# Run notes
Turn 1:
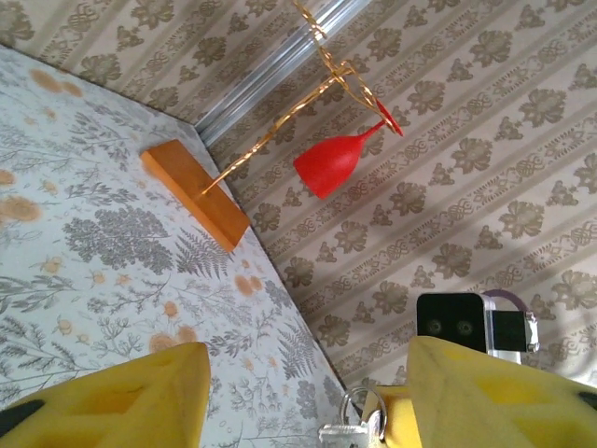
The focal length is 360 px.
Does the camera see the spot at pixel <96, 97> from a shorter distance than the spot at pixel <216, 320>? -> no
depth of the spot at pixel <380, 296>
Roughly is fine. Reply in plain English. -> Seen from the camera, the spot at pixel <380, 296> lies at a depth of 71 cm.
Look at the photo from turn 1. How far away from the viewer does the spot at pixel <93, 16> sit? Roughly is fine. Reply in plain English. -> The depth of the spot at pixel <93, 16> is 51 cm.
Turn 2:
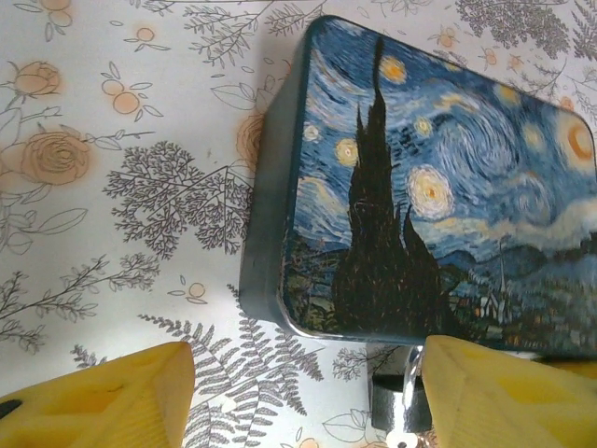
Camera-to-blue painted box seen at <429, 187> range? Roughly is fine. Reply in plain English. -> Looking through the camera, the blue painted box seen at <429, 187> is about 15 cm away.
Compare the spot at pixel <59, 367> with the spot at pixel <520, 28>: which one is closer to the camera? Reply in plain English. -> Between the spot at pixel <59, 367> and the spot at pixel <520, 28>, the one more in the foreground is the spot at pixel <59, 367>.
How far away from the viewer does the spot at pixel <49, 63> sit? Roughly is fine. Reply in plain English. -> The spot at pixel <49, 63> lies at roughly 18 cm from the camera.
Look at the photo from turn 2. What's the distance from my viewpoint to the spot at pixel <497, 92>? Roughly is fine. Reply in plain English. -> The z-distance from the camera to the spot at pixel <497, 92> is 18 cm.
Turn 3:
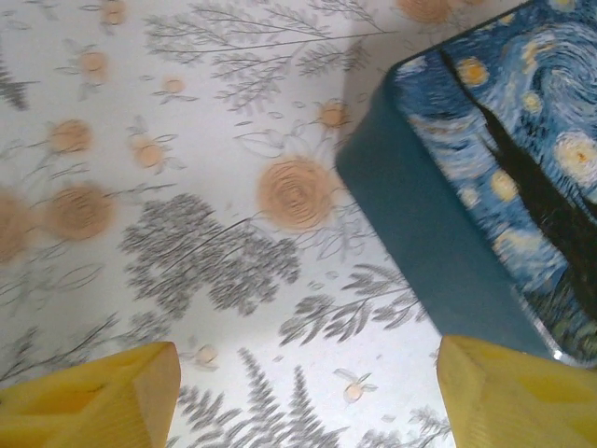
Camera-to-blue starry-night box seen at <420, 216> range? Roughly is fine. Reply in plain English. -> The distance between the camera and the blue starry-night box seen at <420, 216> comes out to 15 cm.
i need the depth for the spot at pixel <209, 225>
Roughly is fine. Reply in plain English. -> Looking through the camera, the spot at pixel <209, 225> is about 18 cm away.
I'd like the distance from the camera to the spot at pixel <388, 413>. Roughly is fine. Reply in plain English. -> The depth of the spot at pixel <388, 413> is 18 cm.
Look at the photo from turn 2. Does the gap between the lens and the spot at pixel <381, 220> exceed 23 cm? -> no
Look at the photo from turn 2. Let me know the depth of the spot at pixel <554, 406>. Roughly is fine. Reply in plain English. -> Judging by eye, the spot at pixel <554, 406> is 6 cm from the camera.
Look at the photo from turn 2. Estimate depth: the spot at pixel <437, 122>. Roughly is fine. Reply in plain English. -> The camera sees the spot at pixel <437, 122> at a depth of 16 cm.
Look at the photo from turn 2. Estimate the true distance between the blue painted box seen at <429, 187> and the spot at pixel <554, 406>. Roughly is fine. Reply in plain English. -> The actual distance between the blue painted box seen at <429, 187> and the spot at pixel <554, 406> is close to 10 cm.
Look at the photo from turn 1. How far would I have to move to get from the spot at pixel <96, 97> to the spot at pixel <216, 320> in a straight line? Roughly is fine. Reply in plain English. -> The vector from the spot at pixel <96, 97> to the spot at pixel <216, 320> has a length of 40 cm.
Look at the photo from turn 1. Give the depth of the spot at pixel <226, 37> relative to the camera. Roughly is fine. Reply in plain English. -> Relative to the camera, the spot at pixel <226, 37> sits at a depth of 68 cm.
